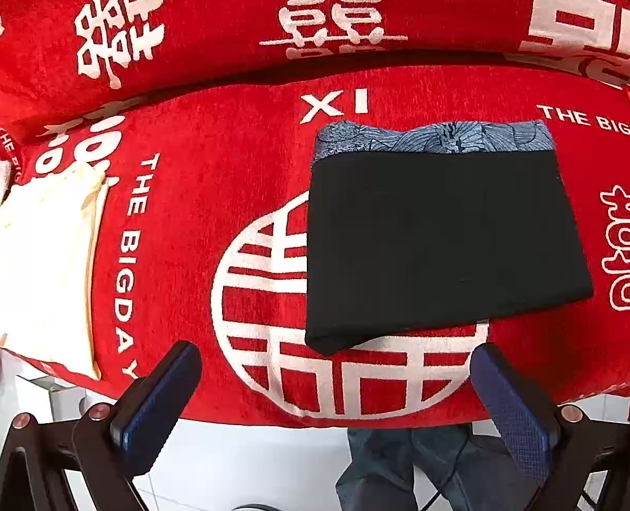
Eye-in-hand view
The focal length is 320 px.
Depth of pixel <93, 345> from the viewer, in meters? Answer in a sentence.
Measured from the camera, pixel <93, 345> is 0.395 meters away.

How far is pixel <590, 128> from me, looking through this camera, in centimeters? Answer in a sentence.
Pixel <590, 128> has a depth from the camera of 31.3 centimeters.

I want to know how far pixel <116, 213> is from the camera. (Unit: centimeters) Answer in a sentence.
In this image, the depth of pixel <116, 213> is roughly 43.1 centimeters.

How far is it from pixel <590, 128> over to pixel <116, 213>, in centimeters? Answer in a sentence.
The distance from pixel <590, 128> to pixel <116, 213> is 72.3 centimeters.

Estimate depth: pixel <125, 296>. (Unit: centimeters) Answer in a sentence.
The z-distance from the camera to pixel <125, 296> is 39.1 centimeters.

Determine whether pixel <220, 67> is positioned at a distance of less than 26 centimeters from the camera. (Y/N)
N

